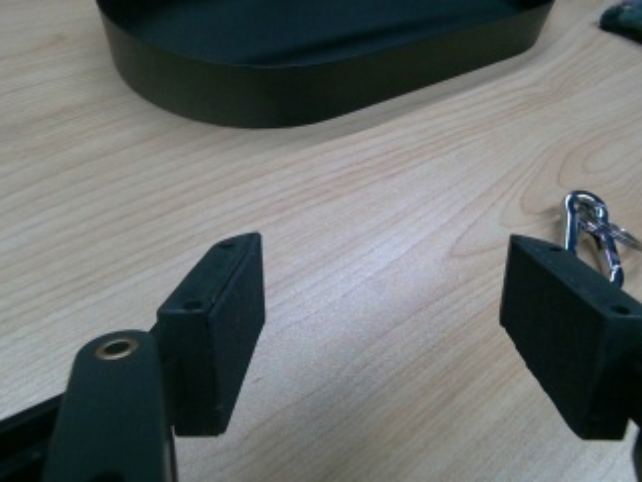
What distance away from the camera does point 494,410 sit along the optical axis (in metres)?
0.128

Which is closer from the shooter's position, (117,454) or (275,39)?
(117,454)

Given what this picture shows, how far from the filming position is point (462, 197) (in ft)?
0.607

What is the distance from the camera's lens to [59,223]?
0.526 ft

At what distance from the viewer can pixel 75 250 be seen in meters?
0.154

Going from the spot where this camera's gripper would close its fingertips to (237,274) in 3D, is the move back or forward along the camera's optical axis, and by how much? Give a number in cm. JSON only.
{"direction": "back", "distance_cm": 3.0}

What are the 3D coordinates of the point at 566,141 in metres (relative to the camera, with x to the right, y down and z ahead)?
(0.127, -0.051, 0.218)

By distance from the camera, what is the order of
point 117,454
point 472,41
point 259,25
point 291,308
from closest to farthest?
point 117,454 → point 291,308 → point 472,41 → point 259,25

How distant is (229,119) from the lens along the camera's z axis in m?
0.198

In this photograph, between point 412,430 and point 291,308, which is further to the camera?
point 291,308

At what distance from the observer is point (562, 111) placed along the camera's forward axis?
23.5cm

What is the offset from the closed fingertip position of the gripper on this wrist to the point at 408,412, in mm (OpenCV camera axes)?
(10, 43, 14)

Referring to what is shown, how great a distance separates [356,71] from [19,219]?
14.9 centimetres

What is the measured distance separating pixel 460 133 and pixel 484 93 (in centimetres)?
4.5

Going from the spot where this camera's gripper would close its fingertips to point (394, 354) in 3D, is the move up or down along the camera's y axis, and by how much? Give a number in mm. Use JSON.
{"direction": "down", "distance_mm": 29}

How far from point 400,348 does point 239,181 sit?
0.093m

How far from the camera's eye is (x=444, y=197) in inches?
7.26

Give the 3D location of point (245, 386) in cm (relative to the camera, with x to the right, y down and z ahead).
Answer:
(-2.2, 4.2, 12.8)

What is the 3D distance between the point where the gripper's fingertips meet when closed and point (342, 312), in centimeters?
3.8

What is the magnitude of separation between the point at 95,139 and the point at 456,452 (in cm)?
18.3

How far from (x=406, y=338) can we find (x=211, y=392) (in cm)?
8.5

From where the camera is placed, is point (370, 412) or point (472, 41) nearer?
point (370, 412)

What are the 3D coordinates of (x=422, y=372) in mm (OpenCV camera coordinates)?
(32, 41, 135)

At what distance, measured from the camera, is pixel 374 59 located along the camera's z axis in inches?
7.99

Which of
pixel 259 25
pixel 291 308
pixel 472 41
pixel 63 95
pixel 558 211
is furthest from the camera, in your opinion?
pixel 259 25

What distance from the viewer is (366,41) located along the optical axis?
265 millimetres

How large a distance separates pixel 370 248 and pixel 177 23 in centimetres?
18.7
